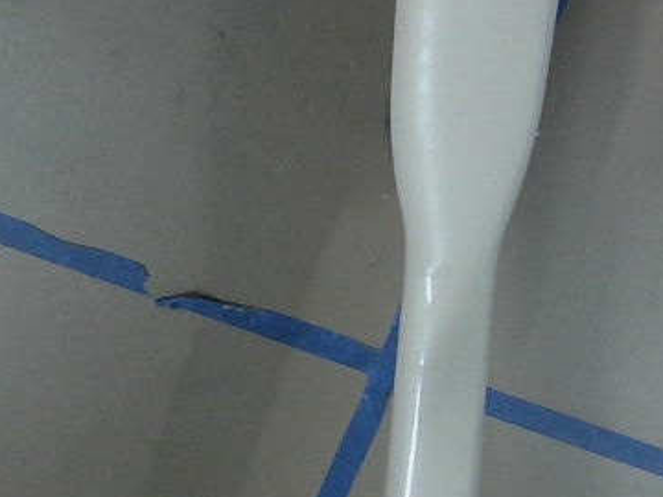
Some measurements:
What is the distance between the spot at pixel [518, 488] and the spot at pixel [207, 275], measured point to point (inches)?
Approx. 5.2 in.
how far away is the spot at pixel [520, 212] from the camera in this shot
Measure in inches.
Approx. 10.5 in.
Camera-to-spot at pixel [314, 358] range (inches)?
Approx. 11.3 in.
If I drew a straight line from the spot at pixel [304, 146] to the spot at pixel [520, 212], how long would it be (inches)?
Approx. 2.8 in.
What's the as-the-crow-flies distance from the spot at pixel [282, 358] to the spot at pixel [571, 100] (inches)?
Approx. 4.9 in.
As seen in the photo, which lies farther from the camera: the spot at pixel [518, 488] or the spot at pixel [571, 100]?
The spot at pixel [518, 488].
